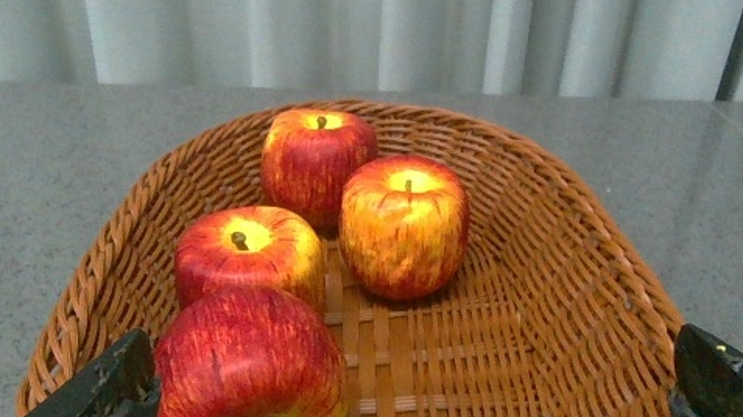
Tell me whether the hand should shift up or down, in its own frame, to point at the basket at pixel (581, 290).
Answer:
It's down.
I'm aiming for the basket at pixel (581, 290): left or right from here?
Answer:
Right for the basket at pixel (581, 290).
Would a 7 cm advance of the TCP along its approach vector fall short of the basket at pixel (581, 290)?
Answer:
Yes
